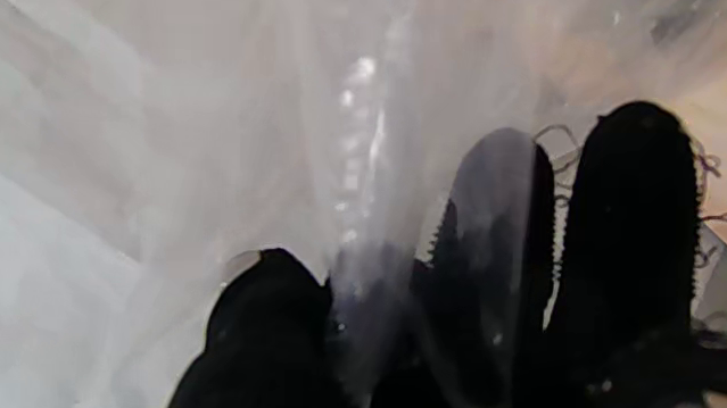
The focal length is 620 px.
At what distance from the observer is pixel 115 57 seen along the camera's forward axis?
37.7cm

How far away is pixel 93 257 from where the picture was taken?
14.83 inches

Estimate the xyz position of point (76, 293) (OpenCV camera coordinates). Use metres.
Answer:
(-0.159, 0.051, 0.376)

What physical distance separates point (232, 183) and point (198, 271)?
56mm

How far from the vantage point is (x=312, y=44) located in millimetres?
401

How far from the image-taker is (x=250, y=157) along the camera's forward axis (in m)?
0.393

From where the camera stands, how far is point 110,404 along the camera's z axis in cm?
38.4

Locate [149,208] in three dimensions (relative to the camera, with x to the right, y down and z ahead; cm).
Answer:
(-12.1, 0.3, 38.2)

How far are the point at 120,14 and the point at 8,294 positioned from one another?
0.167m

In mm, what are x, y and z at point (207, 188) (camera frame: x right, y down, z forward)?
(-90, -9, 388)

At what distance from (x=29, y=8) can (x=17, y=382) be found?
204mm

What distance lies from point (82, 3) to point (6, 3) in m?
0.036

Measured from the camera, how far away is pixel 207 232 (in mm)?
389

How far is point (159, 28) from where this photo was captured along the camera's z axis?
1.256 feet

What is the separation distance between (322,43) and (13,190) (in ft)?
0.626

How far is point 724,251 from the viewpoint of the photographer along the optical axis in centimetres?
49.2

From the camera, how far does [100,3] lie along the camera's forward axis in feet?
1.231
